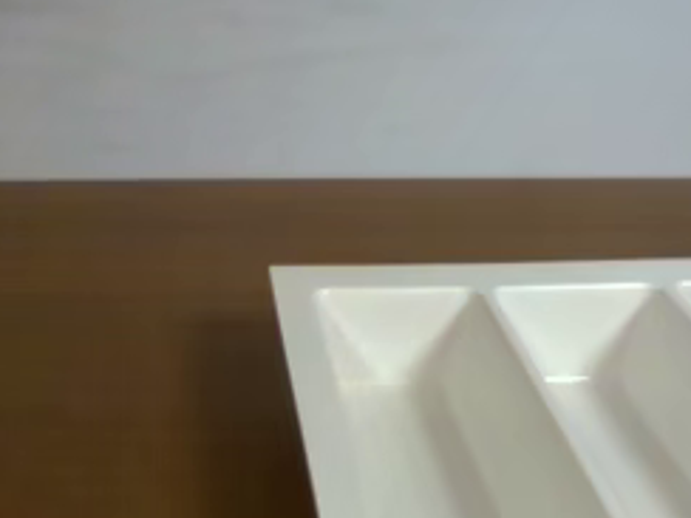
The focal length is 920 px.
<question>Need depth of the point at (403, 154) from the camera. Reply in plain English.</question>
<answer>The camera is 0.63 m from the point at (403, 154).</answer>
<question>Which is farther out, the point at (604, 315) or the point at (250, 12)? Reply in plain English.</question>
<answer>The point at (250, 12) lies farther out.</answer>
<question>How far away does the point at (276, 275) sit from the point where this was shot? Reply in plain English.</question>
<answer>Somewhere near 0.41 m.</answer>
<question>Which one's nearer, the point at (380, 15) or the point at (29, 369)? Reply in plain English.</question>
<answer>That would be the point at (29, 369).</answer>
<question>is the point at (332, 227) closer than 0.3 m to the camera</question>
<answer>no</answer>
